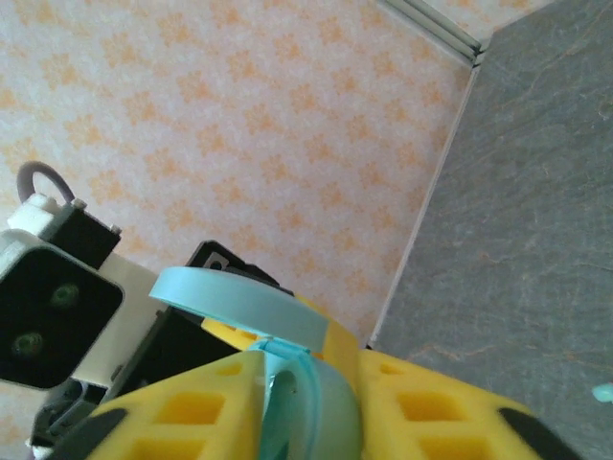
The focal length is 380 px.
Estimate the distance from the camera to pixel (96, 267). Answer: around 14.5 cm
For this image, is pixel (468, 353) less than 90 cm away from the camera? Answer: yes
What's nearer the camera in this picture, pixel (554, 158) or pixel (101, 361)? Answer: pixel (101, 361)
In this picture, how far from the camera is pixel (447, 292)? Answer: around 57.4 cm
Compute the depth of pixel (162, 139) in camera coordinates. Answer: around 63.1 cm
What's the depth to pixel (439, 137)? Answer: around 80.5 cm
